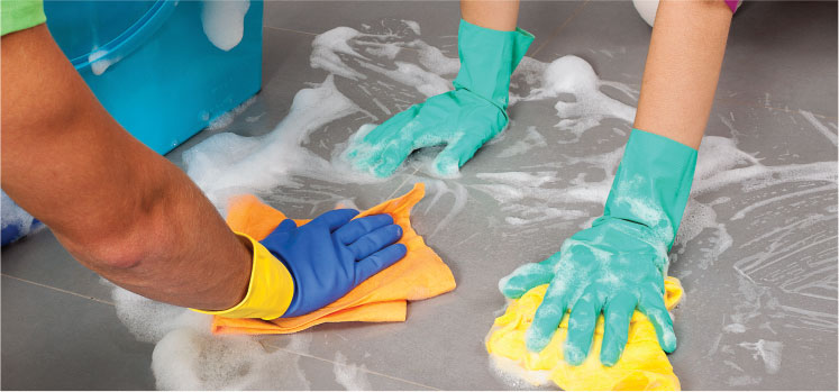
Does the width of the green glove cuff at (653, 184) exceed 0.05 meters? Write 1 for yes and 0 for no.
1
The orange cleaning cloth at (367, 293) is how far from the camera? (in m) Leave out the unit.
1.26
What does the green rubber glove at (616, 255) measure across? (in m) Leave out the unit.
0.11
